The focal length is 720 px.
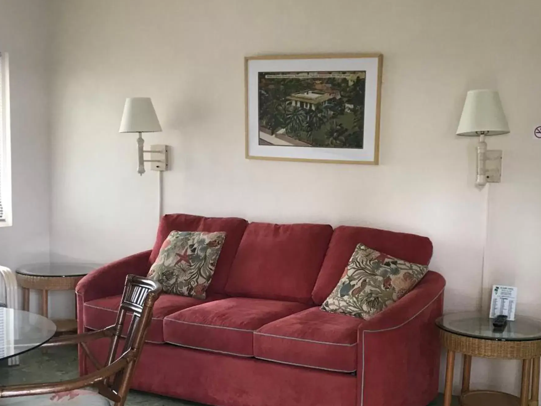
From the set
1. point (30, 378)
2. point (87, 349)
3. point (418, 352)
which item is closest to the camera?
point (87, 349)

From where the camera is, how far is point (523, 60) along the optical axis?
377 cm

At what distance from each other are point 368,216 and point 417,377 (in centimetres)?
110

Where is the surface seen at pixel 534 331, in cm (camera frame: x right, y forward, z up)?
(126, 331, -61)

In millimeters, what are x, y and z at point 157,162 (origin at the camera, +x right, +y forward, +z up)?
(-756, 5022, 268)

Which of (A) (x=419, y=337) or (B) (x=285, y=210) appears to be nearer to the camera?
(A) (x=419, y=337)

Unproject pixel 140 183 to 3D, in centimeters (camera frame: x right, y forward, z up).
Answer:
(-90, 515, 13)

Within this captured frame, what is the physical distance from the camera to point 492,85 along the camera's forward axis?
12.7 ft

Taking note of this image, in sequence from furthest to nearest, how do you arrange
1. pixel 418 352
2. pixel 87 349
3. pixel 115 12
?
pixel 115 12 > pixel 418 352 > pixel 87 349

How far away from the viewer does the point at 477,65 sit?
390cm

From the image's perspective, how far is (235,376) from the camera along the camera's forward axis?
12.0 feet

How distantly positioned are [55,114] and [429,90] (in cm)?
287

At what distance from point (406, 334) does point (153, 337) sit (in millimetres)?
1395

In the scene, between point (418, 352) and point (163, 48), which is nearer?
point (418, 352)

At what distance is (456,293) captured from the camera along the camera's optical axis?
157 inches

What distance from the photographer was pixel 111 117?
5.28 meters

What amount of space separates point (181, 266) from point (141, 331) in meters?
1.86

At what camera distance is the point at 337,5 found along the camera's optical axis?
4.32 metres

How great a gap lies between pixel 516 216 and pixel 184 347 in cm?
191

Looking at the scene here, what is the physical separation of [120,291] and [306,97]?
1.63 metres

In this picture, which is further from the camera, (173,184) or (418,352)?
(173,184)

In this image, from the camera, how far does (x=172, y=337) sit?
152 inches

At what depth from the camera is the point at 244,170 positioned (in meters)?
4.72
